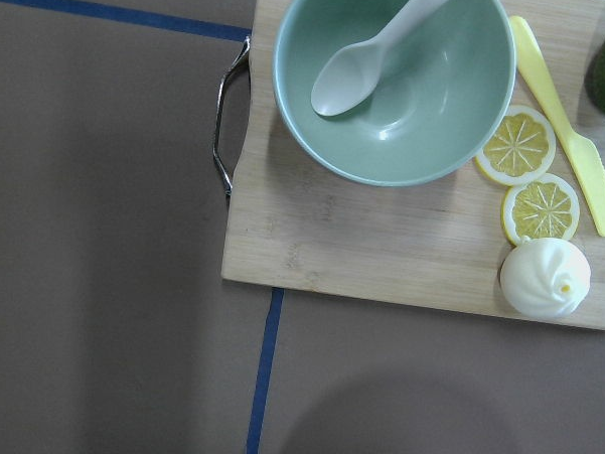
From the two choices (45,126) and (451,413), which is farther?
(451,413)

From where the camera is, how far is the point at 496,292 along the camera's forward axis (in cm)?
35.5

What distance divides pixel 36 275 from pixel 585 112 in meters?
0.427

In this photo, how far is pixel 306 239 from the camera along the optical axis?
1.128ft

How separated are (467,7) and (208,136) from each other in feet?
0.627

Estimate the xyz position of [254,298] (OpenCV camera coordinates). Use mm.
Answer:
(-37, 54, 354)

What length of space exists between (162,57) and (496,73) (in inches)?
8.97

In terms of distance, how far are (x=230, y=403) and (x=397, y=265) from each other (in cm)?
16.7

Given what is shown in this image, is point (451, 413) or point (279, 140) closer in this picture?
point (279, 140)

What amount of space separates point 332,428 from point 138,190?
0.236 m

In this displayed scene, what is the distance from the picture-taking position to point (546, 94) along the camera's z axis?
0.344 metres

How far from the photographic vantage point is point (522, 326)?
14.34 inches

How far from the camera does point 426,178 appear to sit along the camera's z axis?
269mm

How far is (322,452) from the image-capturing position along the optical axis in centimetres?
36.6

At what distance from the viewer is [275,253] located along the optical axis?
0.343 meters

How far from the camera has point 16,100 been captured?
1.104 feet

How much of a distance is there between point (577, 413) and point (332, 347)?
8.01 inches

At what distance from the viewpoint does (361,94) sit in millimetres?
306

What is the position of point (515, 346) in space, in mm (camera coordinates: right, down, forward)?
(167, 94, 365)

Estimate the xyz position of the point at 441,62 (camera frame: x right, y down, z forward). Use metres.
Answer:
(0.091, -0.108, 0.306)
